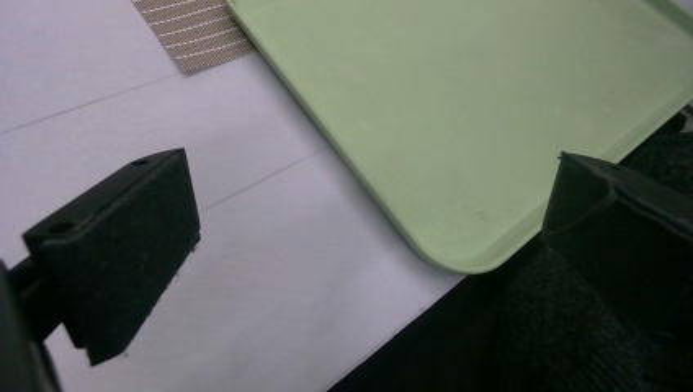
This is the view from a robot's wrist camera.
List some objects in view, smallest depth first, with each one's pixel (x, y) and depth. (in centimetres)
- brown woven placemat: [198, 35]; 23.7 cm
- light green tray: [458, 116]; 24.0 cm

